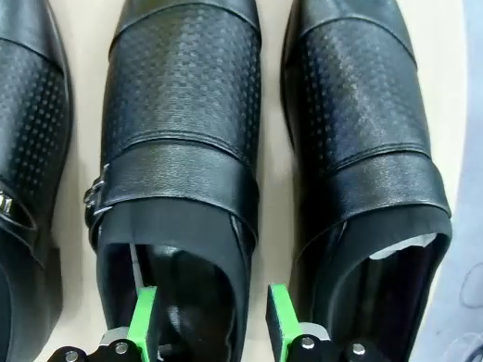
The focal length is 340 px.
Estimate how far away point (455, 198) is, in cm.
20.9
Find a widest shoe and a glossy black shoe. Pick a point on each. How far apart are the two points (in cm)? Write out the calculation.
Widest shoe: pixel (173, 199), depth ~ 11.7 cm
Glossy black shoe: pixel (374, 215), depth ~ 11.8 cm
Gap across the image ~ 7.6 cm
Depth gap = 11.8 - 11.7 = 0.1 cm
Distance = sqrt(gap across the image**2 + depth gap**2) = sqrt(7.6**2 + 0.1**2) = 7.6 cm
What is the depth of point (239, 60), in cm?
14.7
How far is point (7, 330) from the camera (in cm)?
15.4
